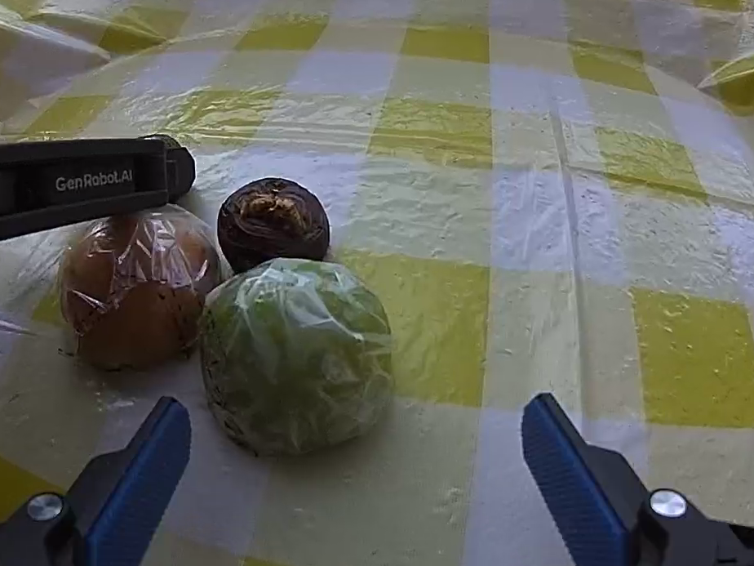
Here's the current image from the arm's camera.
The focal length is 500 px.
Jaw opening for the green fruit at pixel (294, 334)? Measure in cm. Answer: 5.1 cm
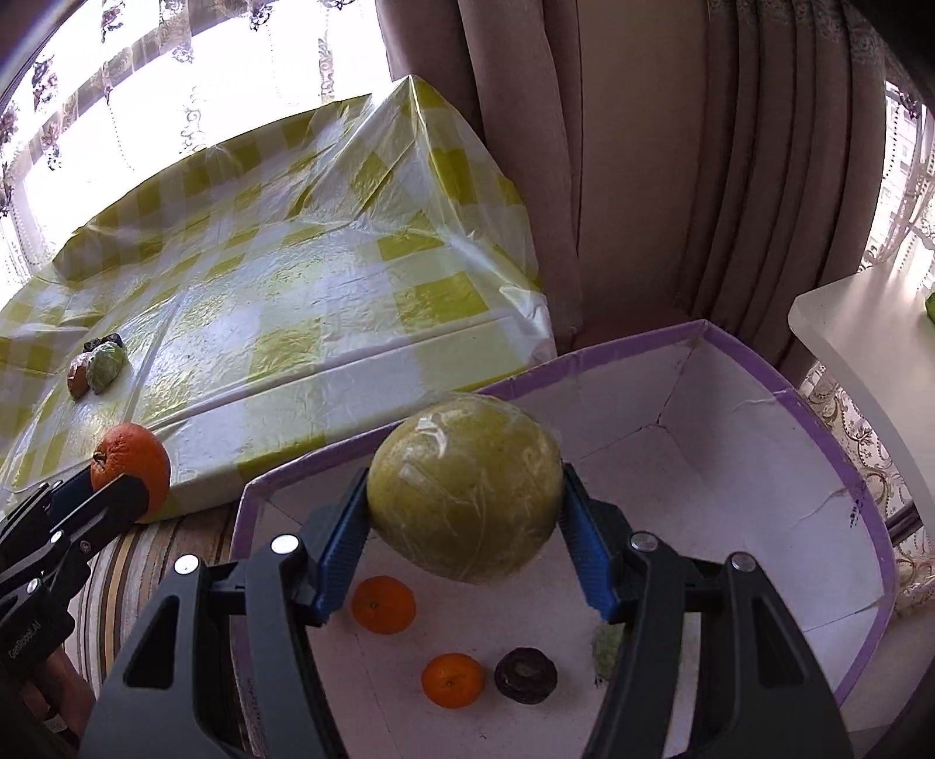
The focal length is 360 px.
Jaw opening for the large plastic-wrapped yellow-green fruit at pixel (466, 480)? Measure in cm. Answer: 5.4 cm
